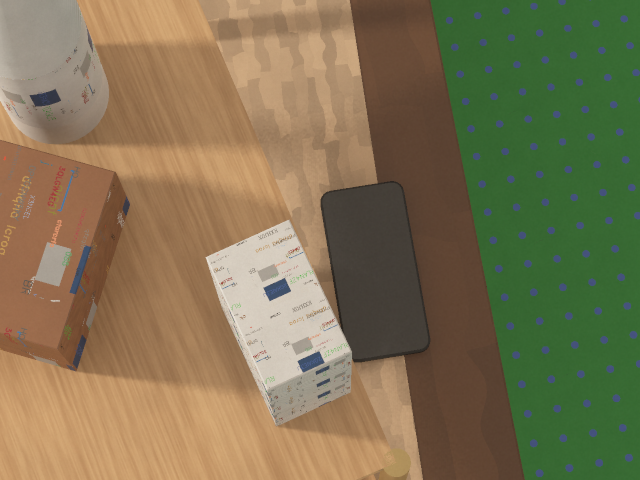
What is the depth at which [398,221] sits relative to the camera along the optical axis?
1666 millimetres

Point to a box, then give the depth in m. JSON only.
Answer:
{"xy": [282, 322], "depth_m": 1.154}

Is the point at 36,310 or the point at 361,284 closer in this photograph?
the point at 36,310

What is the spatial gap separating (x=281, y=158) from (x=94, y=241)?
18.03 inches

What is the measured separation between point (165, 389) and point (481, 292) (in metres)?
0.431

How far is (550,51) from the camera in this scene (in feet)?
7.996

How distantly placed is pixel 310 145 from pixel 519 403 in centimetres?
74.9

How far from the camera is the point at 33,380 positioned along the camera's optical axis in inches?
51.84

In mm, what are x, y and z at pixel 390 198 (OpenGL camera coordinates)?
(63, 37, -1670)

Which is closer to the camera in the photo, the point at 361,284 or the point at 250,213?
the point at 250,213

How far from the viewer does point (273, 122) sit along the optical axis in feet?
5.566

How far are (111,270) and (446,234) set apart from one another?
1.405 ft

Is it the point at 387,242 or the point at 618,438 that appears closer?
the point at 387,242

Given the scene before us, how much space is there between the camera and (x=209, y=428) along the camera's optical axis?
1.308m

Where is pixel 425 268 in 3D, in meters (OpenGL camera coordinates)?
(0.094, -0.025, -1.665)

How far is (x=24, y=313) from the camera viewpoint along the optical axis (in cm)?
123.6

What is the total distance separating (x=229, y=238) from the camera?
1.339 m

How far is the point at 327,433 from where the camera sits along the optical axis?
1.306m
